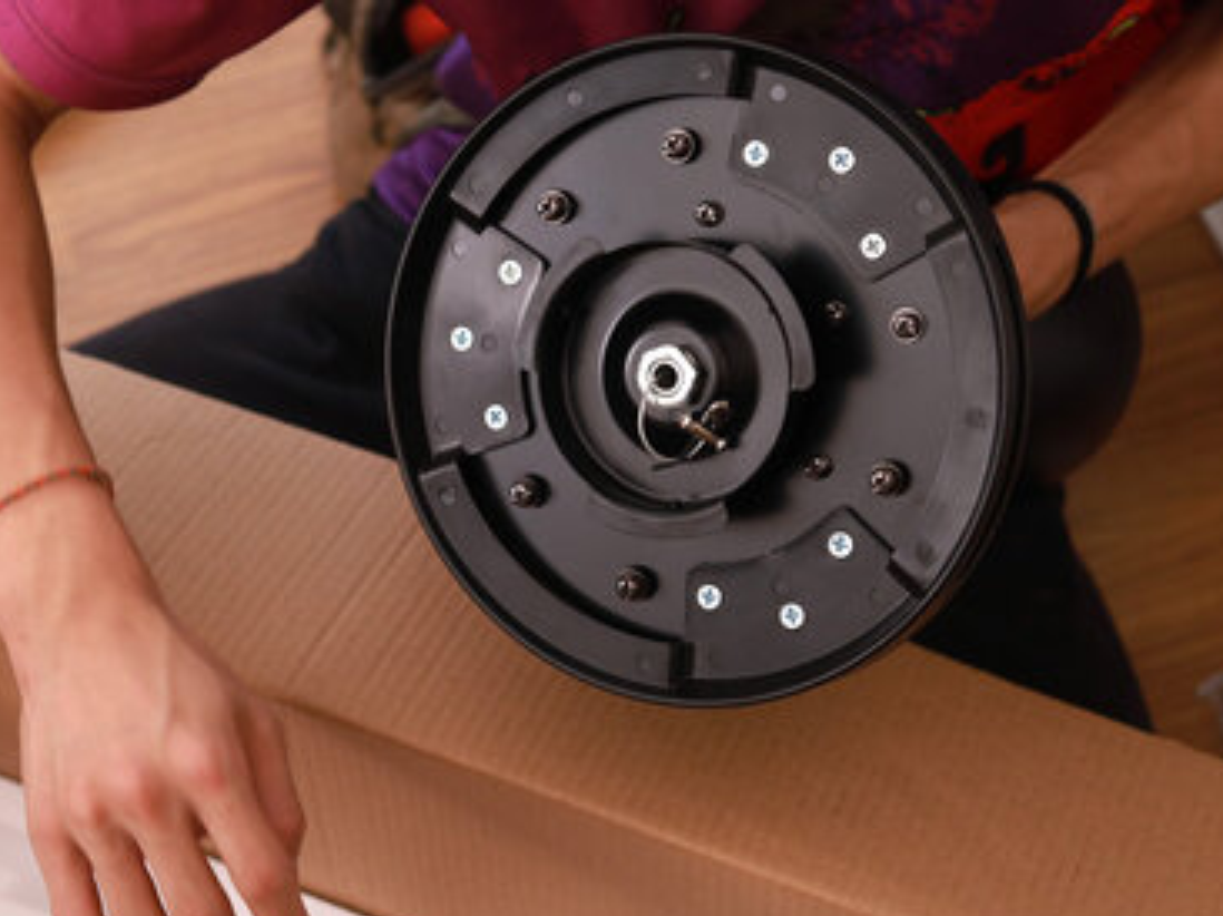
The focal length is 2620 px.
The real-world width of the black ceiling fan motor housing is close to 23.4 cm.
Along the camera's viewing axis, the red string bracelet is 100.0 cm out.
